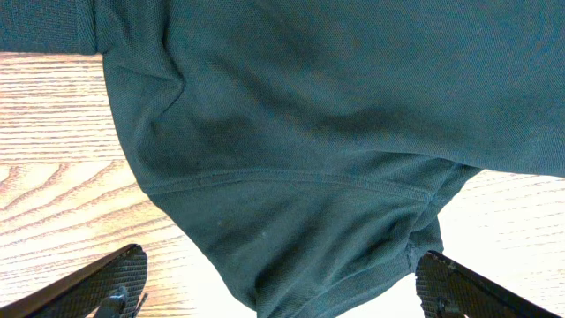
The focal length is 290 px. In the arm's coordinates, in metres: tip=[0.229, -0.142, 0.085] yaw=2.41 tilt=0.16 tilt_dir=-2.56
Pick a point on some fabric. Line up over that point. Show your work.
Fabric: pixel (314, 114)
Where the gripper would land: (276, 169)
Offset right in the picture ≈ 0.023 m
Offset up in the picture ≈ 0.036 m
Picture right, in the arm's axes = (cos(yaw), sin(yaw)) = (cos(2.41), sin(2.41)) = (-0.744, 0.668)
Picture up, in the arm's axes = (-sin(yaw), cos(yaw)) = (-0.668, -0.744)
Move = offset right * picture right + offset up * picture up = 0.023 * (-0.744, 0.668) + 0.036 * (-0.668, -0.744) = (-0.041, -0.011) m
Goal = tip + move = (0.229, -0.142) + (-0.041, -0.011) = (0.188, -0.153) m
Distance to move = sqrt((-0.041)^2 + (-0.011)^2) = 0.042 m
Lined up already (within 0.02 m)? 0.042 >= 0.02, so no
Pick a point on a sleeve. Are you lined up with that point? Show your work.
Sleeve: pixel (46, 26)
Where the gripper would land: (276, 169)
Offset right in the picture ≈ -0.118 m
Offset up in the picture ≈ 0.082 m
Picture right, in the arm's axes = (cos(yaw), sin(yaw)) = (cos(2.41), sin(2.41)) = (-0.744, 0.668)
Picture up, in the arm's axes = (-sin(yaw), cos(yaw)) = (-0.668, -0.744)
Move = offset right * picture right + offset up * picture up = -0.118 * (-0.744, 0.668) + 0.082 * (-0.668, -0.744) = (0.033, -0.140) m
Goal = tip + move = (0.229, -0.142) + (0.033, -0.140) = (0.262, -0.282) m
Distance to move = sqrt(0.033^2 + (-0.140)^2) = 0.144 m
Lined up (within 0.02 m)? 0.144 >= 0.02, so no
